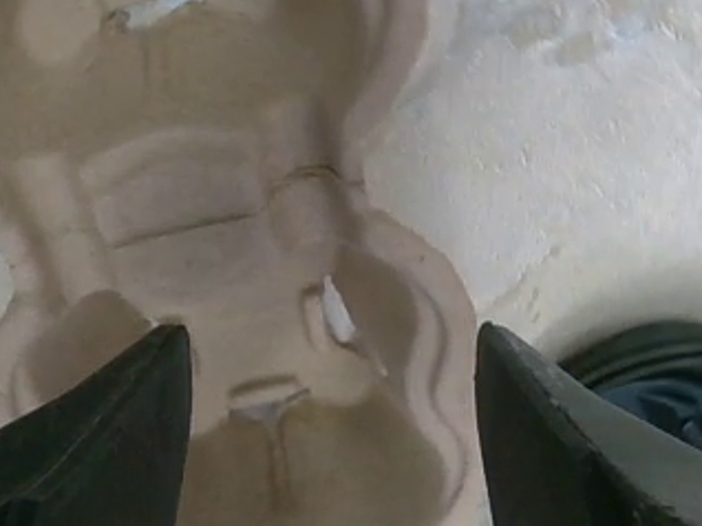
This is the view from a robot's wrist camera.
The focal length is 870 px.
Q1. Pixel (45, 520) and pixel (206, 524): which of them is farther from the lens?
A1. Pixel (206, 524).

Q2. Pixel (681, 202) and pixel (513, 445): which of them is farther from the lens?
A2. Pixel (681, 202).

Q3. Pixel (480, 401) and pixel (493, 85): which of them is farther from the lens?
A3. Pixel (493, 85).

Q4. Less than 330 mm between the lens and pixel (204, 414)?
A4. Yes.

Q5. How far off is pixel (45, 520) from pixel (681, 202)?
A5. About 190 mm.

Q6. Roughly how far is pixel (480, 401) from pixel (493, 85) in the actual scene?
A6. About 89 mm.

